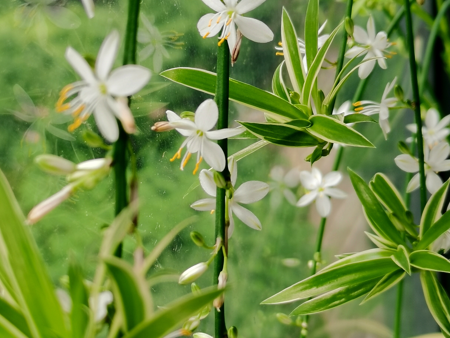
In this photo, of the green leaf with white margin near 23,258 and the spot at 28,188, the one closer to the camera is the green leaf with white margin near 23,258.
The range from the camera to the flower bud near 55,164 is 15 centimetres.
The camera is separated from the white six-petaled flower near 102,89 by 15 centimetres.
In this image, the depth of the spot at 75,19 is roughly 22 centimetres.
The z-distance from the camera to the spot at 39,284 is 14 centimetres.
